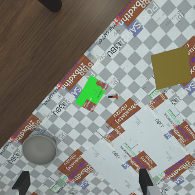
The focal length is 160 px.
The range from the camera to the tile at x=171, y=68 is 40.8 cm.
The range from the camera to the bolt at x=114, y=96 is 42.0 cm.
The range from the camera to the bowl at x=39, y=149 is 47.0 cm.
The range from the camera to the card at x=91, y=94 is 42.7 cm.
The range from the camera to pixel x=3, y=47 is 101.9 cm.
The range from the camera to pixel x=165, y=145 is 47.2 cm.
